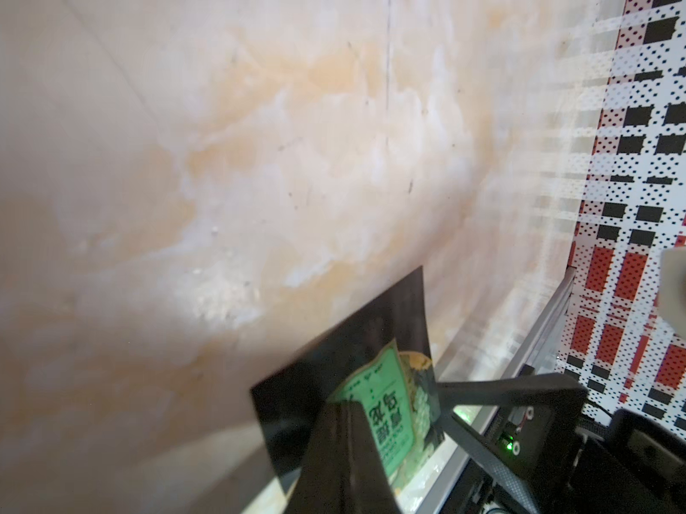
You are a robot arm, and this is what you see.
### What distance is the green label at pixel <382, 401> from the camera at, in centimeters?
Approximately 11.3 centimeters.

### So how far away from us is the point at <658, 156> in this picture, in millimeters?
The camera is 352 millimeters from the point at <658, 156>.

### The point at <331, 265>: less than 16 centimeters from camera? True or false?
true

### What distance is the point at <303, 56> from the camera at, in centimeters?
Approximately 6.5 centimeters.

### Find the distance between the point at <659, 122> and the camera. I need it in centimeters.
Maybe 34.2 centimeters.

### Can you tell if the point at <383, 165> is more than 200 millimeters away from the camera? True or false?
false

